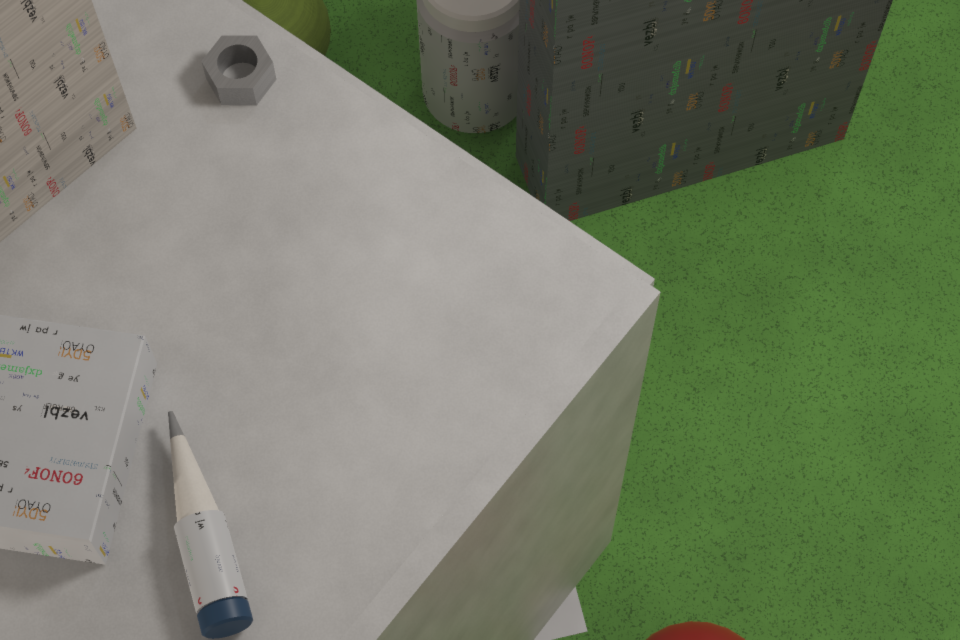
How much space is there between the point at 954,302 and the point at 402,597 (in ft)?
1.71

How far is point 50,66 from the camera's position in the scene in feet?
2.14

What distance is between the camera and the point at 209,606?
0.62 metres

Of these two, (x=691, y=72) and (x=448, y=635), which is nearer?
(x=448, y=635)

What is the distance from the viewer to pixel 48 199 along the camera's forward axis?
2.337ft

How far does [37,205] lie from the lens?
709 millimetres

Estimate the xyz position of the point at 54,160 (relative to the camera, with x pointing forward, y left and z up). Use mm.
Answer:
(697, 168, 63)

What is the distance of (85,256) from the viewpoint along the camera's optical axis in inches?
27.72

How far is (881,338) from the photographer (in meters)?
1.04

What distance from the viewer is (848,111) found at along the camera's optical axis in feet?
3.48

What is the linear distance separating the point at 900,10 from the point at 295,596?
2.191 ft

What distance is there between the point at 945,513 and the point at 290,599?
481 millimetres

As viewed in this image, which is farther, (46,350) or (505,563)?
(505,563)

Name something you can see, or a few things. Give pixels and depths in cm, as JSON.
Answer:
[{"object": "marker", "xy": [206, 547], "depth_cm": 63.3}]

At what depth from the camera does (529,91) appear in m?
0.99

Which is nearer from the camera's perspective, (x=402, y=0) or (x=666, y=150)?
(x=666, y=150)

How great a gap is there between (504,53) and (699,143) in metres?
0.13

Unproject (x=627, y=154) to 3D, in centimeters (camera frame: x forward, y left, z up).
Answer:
(101.9, -8.5, 9.6)
